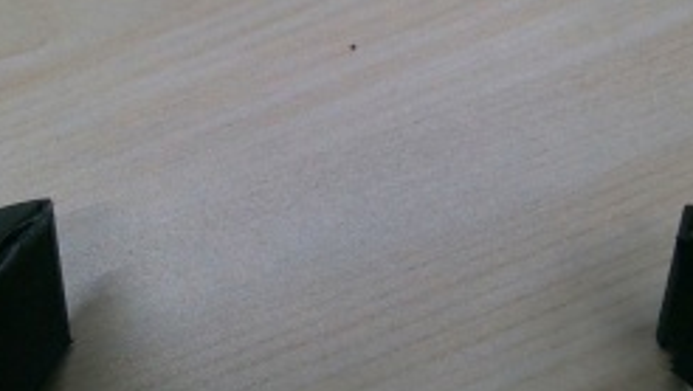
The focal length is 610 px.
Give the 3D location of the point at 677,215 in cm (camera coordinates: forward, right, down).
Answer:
(11.0, 5.7, 0.3)

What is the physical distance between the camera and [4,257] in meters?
0.071

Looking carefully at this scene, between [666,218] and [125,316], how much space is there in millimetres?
94

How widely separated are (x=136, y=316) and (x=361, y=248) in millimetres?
39

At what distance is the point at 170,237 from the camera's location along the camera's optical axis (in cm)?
10.3

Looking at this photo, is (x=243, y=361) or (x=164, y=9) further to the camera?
(x=164, y=9)

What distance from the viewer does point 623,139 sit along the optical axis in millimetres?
116

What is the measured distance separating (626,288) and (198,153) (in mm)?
77

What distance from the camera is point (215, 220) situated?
0.105m

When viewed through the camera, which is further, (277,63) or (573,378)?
(277,63)

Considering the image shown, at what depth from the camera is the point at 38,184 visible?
0.348 ft

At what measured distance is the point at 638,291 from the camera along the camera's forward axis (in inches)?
4.07

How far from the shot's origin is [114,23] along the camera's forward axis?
0.123m

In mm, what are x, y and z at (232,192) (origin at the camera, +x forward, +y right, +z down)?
(107, -20, 0)

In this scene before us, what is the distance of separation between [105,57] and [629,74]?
103 millimetres

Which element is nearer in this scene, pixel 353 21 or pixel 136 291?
pixel 136 291

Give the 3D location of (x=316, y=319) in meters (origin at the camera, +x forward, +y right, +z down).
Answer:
(0.098, -0.005, 0.020)

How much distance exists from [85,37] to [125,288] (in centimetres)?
5.5

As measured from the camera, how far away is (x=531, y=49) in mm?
125

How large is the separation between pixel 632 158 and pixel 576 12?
0.035 m

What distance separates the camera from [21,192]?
10.5 cm
